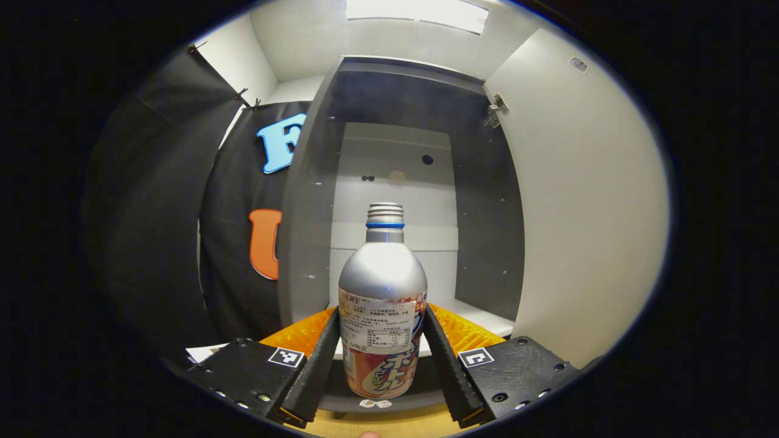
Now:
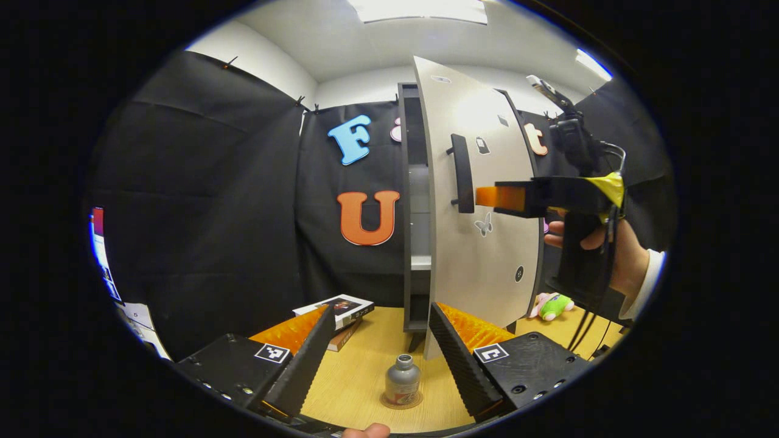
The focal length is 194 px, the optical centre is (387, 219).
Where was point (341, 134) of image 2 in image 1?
[272, 134]
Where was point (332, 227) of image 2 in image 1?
[239, 250]
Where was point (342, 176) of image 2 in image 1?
[260, 187]
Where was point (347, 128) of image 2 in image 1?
[281, 127]
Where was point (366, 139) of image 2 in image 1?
[296, 142]
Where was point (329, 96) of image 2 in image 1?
[281, 95]
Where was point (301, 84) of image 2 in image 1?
[256, 78]
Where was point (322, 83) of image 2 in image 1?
[284, 82]
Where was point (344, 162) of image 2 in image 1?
[266, 169]
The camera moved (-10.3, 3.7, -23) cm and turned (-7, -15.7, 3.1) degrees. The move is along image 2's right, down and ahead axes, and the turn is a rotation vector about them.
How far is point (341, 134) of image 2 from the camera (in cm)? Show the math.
In image 1: (272, 134)
Lens distortion: too large to triangulate
Estimated depth: about 102.5 cm
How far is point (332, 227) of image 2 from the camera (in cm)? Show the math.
In image 1: (239, 250)
Lens distortion: too large to triangulate
Estimated depth: about 94.0 cm
